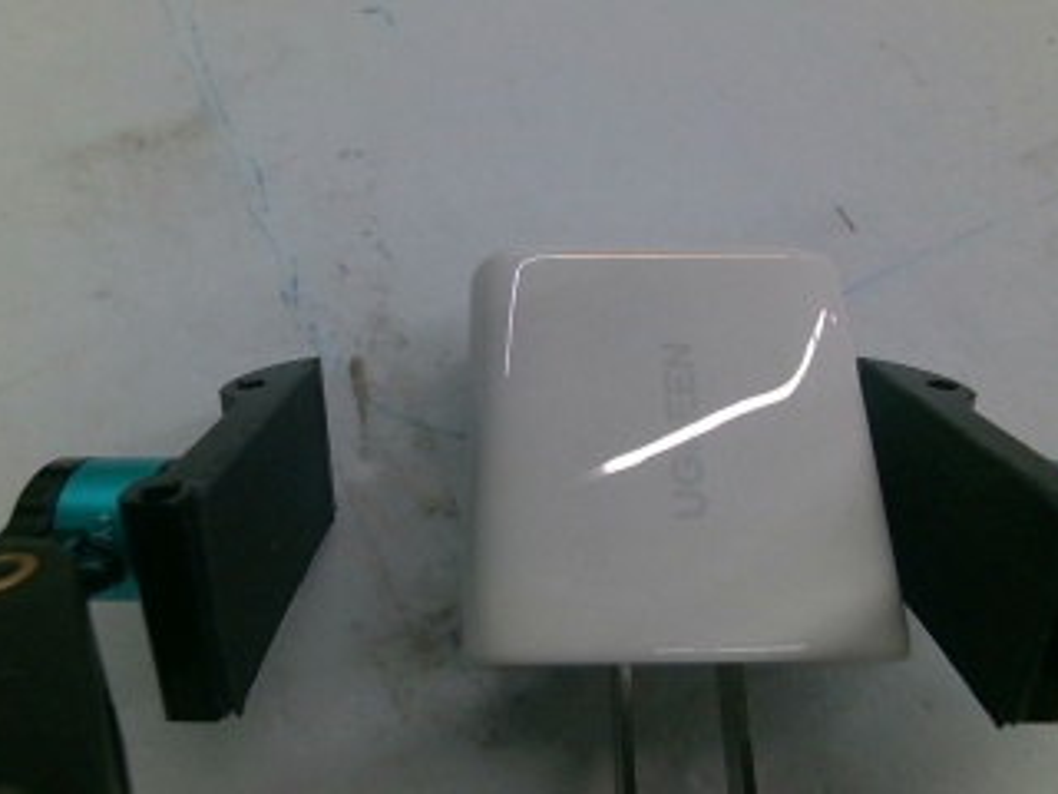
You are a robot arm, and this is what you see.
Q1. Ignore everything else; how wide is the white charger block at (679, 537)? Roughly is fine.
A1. Best guess: 4 centimeters.

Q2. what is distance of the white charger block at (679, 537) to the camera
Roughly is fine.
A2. It's 7 centimeters away.

